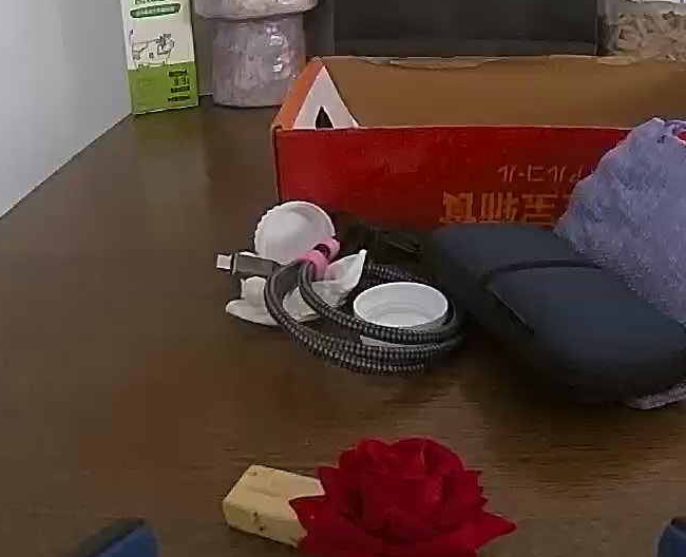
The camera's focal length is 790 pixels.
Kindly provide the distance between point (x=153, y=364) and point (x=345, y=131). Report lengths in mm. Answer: 155 millimetres.
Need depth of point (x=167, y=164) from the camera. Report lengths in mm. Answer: 625 millimetres.
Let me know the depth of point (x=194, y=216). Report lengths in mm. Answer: 510 millimetres.
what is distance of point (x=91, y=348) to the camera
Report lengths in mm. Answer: 365 millimetres.
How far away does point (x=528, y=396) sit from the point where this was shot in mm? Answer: 307 millimetres.
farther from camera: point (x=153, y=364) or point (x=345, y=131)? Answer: Point (x=345, y=131).
